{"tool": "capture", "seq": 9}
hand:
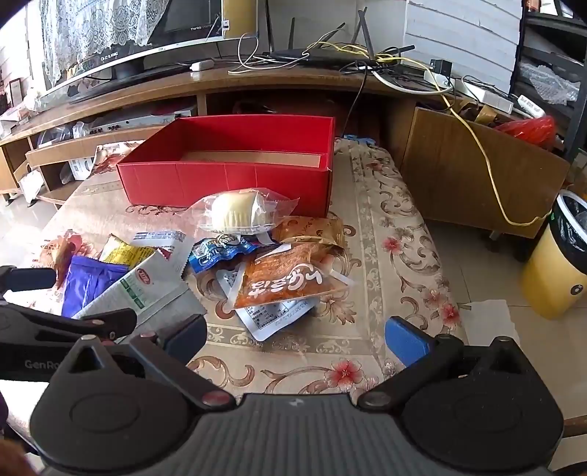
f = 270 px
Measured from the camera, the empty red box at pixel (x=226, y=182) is 11.5 inches away.
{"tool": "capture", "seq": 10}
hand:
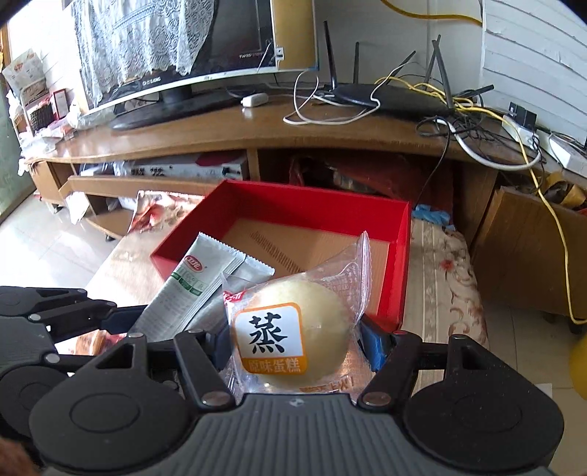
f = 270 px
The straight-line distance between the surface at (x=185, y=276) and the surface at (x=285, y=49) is 20.0 inches.
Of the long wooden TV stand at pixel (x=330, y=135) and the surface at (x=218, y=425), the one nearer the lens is the surface at (x=218, y=425).
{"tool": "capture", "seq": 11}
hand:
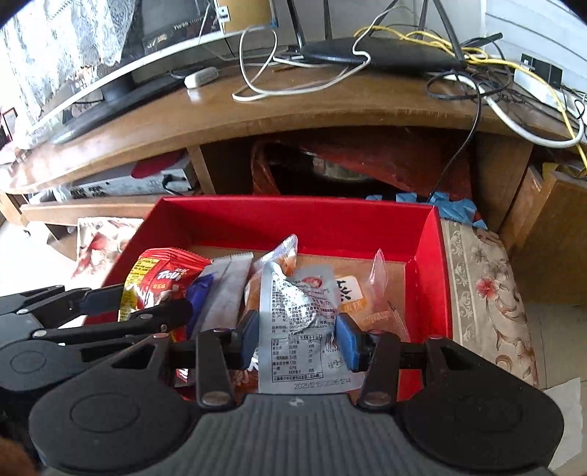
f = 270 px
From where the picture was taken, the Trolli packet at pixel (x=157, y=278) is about 6.5 inches away.
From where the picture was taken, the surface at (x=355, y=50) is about 11.0 inches away.
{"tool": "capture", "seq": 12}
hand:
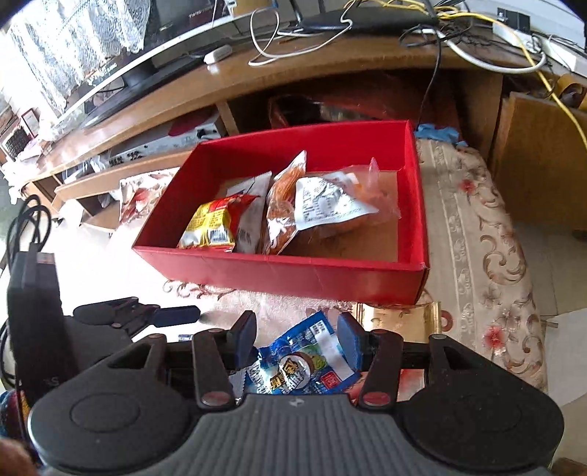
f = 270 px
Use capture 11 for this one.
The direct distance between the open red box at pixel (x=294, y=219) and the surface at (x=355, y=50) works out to 9.9 inches.
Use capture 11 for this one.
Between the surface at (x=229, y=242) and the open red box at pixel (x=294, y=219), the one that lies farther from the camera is the surface at (x=229, y=242).
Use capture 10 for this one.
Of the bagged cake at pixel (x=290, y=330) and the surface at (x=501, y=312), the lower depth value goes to the bagged cake at pixel (x=290, y=330).
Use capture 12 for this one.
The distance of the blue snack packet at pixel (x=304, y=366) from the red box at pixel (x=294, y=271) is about 3.0 inches.
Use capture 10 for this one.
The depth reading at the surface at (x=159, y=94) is 28.6 inches.
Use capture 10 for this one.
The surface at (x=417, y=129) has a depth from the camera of 14.3 inches.
